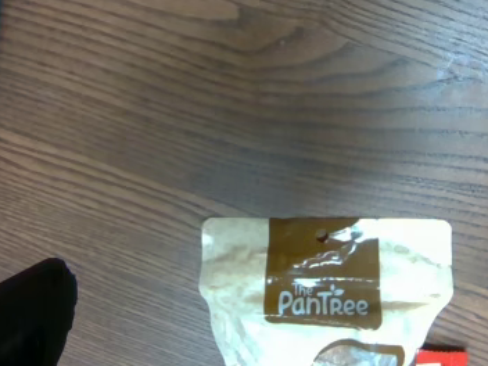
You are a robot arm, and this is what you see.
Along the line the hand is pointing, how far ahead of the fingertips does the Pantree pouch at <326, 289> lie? 13 centimeters ahead.
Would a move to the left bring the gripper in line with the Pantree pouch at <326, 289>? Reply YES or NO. NO
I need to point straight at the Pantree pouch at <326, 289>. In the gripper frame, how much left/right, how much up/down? It's 1 centimeter to the right and 14 centimeters down.
